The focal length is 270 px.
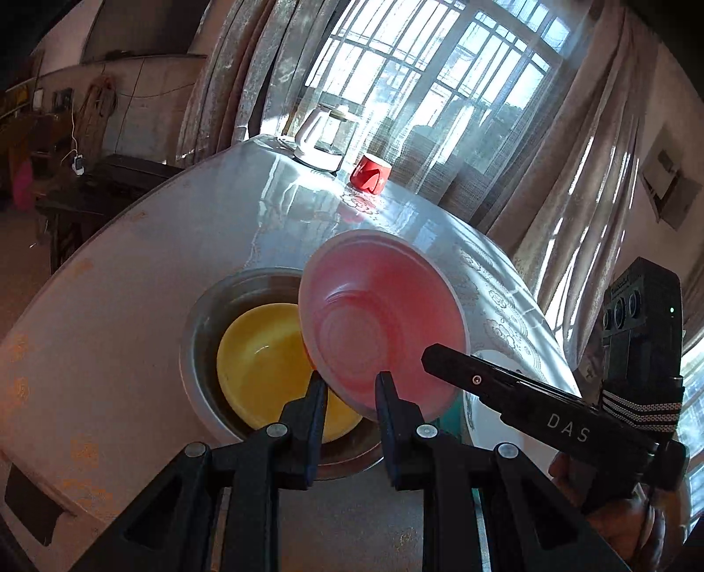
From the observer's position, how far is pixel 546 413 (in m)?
0.08

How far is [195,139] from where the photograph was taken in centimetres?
90.6

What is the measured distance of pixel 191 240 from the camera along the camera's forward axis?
28.3 cm

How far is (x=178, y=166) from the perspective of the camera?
1006 millimetres

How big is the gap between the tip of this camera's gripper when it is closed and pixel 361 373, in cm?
5.3

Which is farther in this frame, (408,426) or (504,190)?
(504,190)

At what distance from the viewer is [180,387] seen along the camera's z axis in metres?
0.17

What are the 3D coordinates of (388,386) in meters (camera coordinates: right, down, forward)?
(0.016, 0.032, 0.107)

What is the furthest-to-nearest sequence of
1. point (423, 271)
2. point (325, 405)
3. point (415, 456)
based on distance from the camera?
point (423, 271), point (325, 405), point (415, 456)

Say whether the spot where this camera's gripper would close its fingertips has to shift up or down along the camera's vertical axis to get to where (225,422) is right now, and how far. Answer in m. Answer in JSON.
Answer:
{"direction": "down", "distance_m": 0.031}

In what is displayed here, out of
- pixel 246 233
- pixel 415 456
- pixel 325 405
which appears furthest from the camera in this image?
pixel 246 233

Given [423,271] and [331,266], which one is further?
[423,271]

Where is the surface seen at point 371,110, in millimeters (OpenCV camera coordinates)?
(84, -790, 869)

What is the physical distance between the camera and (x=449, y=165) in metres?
1.02

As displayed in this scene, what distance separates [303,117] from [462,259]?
81.5 centimetres

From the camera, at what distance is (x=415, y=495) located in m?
0.19

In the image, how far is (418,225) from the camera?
638 mm

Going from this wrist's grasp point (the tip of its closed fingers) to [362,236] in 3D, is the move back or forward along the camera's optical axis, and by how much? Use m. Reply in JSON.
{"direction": "forward", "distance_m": 0.038}

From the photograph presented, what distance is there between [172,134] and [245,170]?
1027 mm

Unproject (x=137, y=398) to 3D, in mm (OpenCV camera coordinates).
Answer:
(-161, 69, 149)

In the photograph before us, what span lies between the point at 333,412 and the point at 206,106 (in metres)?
1.27

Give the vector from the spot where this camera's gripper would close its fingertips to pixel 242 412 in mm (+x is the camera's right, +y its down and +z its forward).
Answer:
(-66, 30, 19)

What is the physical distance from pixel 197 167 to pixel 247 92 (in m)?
0.60

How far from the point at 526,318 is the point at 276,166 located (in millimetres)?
703

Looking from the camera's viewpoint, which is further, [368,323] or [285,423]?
[368,323]

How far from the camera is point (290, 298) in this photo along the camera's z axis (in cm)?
24.0

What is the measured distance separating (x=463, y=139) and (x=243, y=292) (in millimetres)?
1186
